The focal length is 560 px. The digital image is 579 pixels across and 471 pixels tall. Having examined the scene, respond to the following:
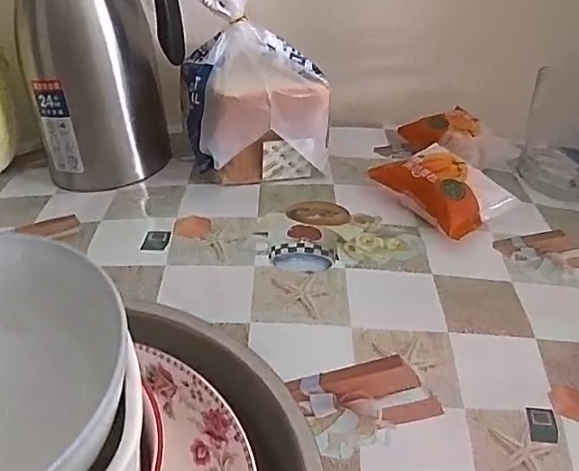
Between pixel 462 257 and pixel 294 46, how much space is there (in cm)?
29.5

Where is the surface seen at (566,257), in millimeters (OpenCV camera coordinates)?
(240, 3, 438)

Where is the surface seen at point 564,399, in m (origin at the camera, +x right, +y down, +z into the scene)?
(0.180, 0.089, 0.314)

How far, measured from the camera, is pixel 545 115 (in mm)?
517

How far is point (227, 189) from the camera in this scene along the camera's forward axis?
1.627 feet

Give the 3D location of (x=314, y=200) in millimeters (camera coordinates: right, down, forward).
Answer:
(22, -31, 482)

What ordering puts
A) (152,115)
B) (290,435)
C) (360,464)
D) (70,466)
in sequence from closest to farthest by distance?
(70,466) < (290,435) < (360,464) < (152,115)

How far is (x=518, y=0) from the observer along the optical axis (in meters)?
0.546

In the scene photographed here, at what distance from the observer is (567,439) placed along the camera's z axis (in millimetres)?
289

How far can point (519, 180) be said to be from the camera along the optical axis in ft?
1.792

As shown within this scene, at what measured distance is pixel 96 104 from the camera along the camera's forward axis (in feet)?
1.526

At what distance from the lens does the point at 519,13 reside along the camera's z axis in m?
0.554

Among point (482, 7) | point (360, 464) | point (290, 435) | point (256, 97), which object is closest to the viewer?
point (290, 435)

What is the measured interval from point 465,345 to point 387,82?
1.155ft

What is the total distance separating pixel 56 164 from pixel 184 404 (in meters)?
0.350

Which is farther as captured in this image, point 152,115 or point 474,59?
point 474,59

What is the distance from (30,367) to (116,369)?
1.64 inches

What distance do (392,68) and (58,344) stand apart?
528mm

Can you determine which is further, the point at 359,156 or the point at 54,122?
the point at 359,156

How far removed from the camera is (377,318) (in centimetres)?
36.4

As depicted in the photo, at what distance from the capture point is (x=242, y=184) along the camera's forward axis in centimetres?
50.6

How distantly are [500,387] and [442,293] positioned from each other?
8.7cm
